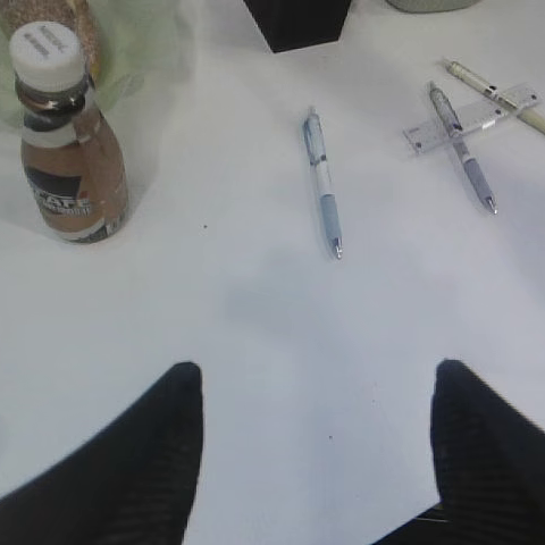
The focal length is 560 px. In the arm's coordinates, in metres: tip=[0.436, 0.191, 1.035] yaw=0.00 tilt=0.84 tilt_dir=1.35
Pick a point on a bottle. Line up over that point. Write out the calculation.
Bottle: pixel (72, 152)
Where the gripper would land: (213, 480)
Gap right in the picture ≈ -0.098 m
Gap up in the picture ≈ 0.162 m
Picture right, in the arm's axes = (cos(yaw), sin(yaw)) = (cos(0.00), sin(0.00)) = (1.000, 0.000)
Picture up, in the arm's axes = (-sin(yaw), cos(yaw)) = (0.000, 1.000)
Move = gap right · picture right + gap up · picture up = -0.098 · (1.000, 0.000) + 0.162 · (0.000, 1.000) = (-0.098, 0.162) m
New position = tip + move = (0.436, 0.191) + (-0.098, 0.162) = (0.338, 0.353) m
Distance to move = √((-0.098)² + 0.162²) = 0.189 m
Lined up before the move (within 0.02 m)? 0.189 ≥ 0.02, so no
